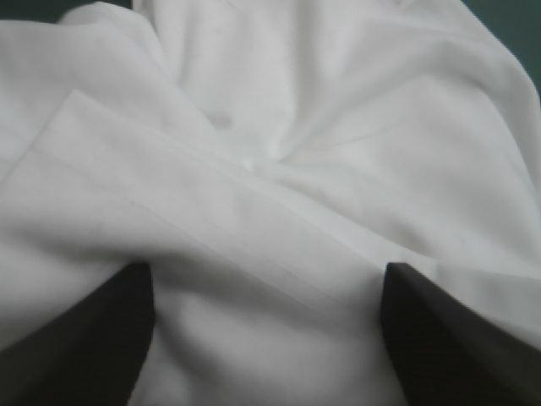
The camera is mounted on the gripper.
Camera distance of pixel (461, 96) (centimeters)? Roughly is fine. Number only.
17

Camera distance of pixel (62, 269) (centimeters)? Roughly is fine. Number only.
11

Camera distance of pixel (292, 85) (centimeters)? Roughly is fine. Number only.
16

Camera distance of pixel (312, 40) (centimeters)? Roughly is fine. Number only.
17

